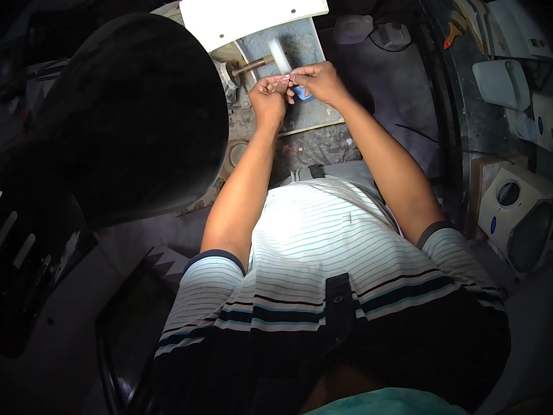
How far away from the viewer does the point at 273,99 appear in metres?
0.383

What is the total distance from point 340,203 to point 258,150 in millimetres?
186

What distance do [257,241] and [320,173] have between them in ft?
0.819

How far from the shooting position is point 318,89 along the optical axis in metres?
0.355

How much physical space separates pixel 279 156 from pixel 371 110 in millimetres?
868

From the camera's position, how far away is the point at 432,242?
9.56 inches

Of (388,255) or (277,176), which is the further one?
(277,176)

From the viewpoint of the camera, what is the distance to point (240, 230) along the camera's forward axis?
373 mm

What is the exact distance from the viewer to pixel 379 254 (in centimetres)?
24.2

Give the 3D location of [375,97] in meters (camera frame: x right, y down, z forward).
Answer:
(0.595, -0.673, 1.061)

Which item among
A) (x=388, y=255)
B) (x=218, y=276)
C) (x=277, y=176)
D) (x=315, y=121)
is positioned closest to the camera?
(x=388, y=255)

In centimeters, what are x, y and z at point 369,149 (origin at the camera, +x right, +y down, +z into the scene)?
(17.2, -10.8, 35.6)

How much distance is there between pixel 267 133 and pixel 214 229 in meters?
0.211

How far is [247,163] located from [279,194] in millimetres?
86

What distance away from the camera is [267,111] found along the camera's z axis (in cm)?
39.2

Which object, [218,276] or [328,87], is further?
[328,87]

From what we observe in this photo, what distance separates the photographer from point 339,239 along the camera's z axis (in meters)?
0.290

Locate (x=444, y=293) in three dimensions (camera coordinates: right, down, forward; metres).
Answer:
(0.186, 0.091, 0.165)

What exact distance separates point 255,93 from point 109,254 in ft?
9.009

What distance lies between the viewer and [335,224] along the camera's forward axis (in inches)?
12.11

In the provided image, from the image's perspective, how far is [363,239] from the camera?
26.9cm

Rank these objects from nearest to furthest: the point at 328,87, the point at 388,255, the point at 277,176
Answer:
the point at 388,255
the point at 328,87
the point at 277,176

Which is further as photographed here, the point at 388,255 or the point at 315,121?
the point at 315,121
